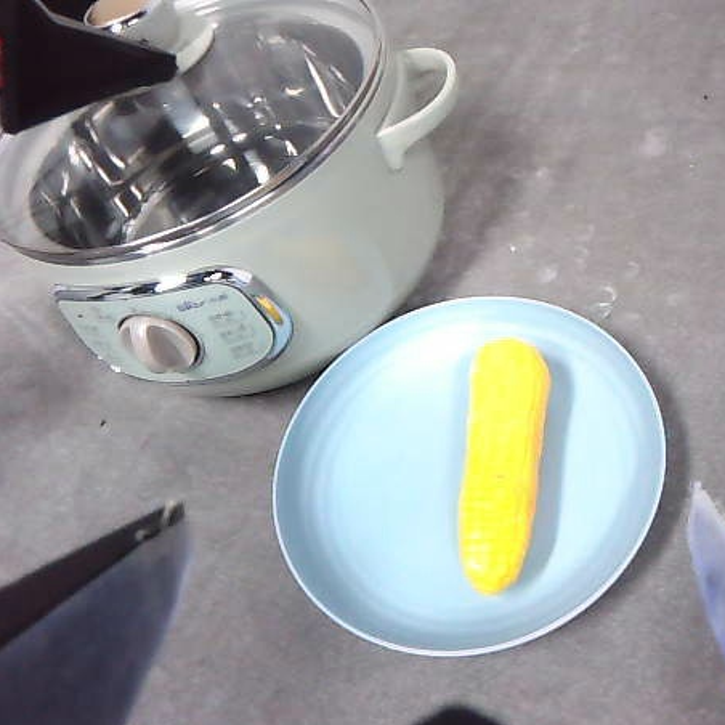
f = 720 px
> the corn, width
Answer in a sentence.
The span of the corn from edge to edge is 3.7 cm.
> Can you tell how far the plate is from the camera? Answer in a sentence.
The plate has a depth from the camera of 38.9 cm.
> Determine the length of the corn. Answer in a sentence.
The longest measurement of the corn is around 12.8 cm.
